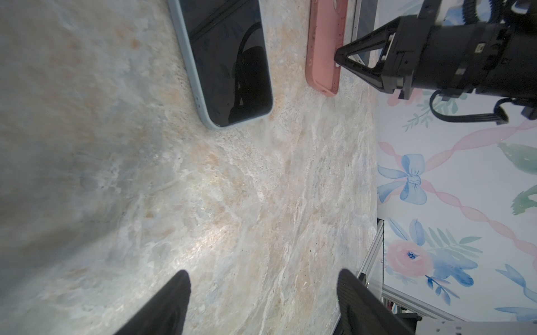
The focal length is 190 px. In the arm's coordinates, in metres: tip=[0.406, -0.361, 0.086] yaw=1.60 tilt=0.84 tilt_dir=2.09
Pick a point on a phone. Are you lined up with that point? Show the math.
Phone: at (219, 27)
Going straight down, the gripper lands at: (196, 235)
Error right in the image ≈ 0.016 m
Error up in the image ≈ 0.141 m
Image right, in the arm's axes = (cos(yaw), sin(yaw)) = (cos(1.60), sin(1.60)) = (-0.029, 1.000)
Image up, in the arm's axes = (-sin(yaw), cos(yaw)) = (-1.000, -0.029)
Move = error right × image right + error up × image up = 0.016 × (-0.029, 1.000) + 0.141 × (-1.000, -0.029) = (-0.141, 0.012) m
New position = tip + move = (0.406, -0.361) + (-0.141, 0.012) = (0.265, -0.349) m
Length of the move = √((-0.141)² + 0.012²) = 0.142 m
Lined up (within 0.02 m)? 0.142 ≥ 0.02, so no
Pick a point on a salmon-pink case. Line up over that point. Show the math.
Salmon-pink case: at (329, 11)
Going straight down, the gripper lands at: (196, 235)
Error right in the image ≈ 0.186 m
Error up in the image ≈ 0.230 m
Image right, in the arm's axes = (cos(yaw), sin(yaw)) = (cos(1.60), sin(1.60)) = (-0.029, 1.000)
Image up, in the arm's axes = (-sin(yaw), cos(yaw)) = (-1.000, -0.029)
Move = error right × image right + error up × image up = 0.186 × (-0.029, 1.000) + 0.230 × (-1.000, -0.029) = (-0.235, 0.179) m
New position = tip + move = (0.406, -0.361) + (-0.235, 0.179) = (0.171, -0.182) m
Length of the move = √((-0.235)² + 0.179²) = 0.295 m
Lined up already (within 0.02 m)? 0.295 ≥ 0.02, so no
